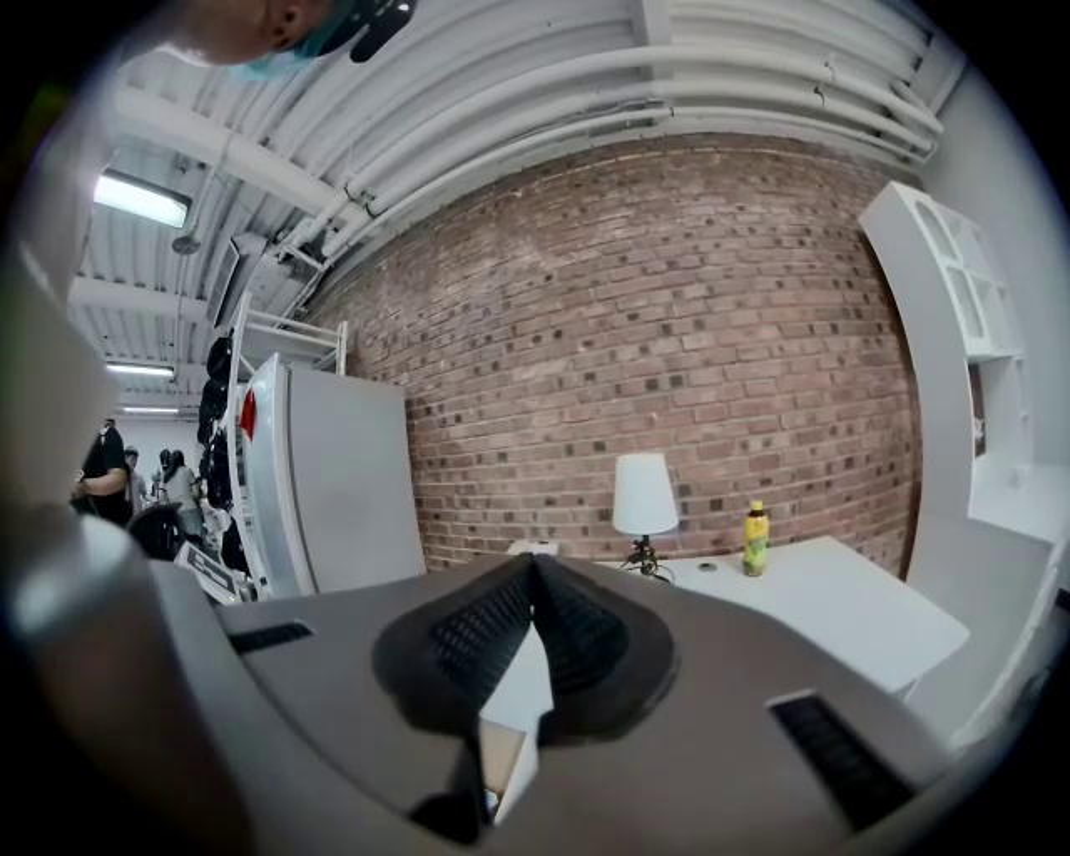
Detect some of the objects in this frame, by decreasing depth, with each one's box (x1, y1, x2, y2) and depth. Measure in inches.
white table lamp: [614, 453, 679, 578]; 21.0 in
yellow bottle: [744, 500, 769, 577]; 20.1 in

